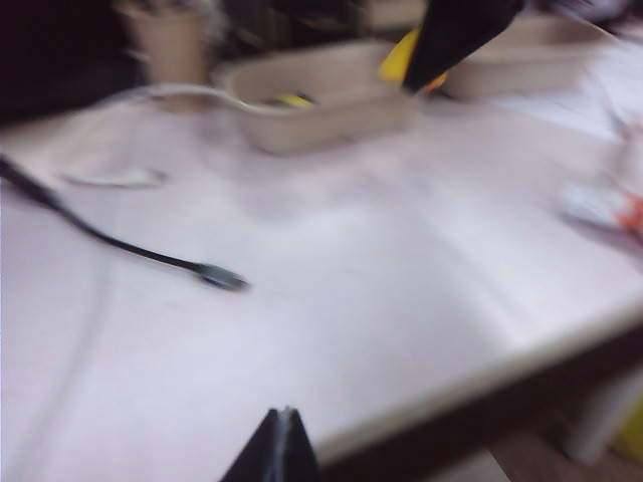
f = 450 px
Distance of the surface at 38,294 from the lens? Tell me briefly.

0.278 metres, roughly.

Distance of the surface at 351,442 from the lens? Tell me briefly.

0.214 metres, roughly.

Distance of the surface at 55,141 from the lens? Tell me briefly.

0.424 metres, roughly.

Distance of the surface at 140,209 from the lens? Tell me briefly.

0.340 metres, roughly.

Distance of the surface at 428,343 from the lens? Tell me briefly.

0.242 metres, roughly.

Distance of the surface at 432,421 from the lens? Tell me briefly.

0.236 metres, roughly.

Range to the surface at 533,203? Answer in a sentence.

The surface at 533,203 sits about 0.333 metres away.

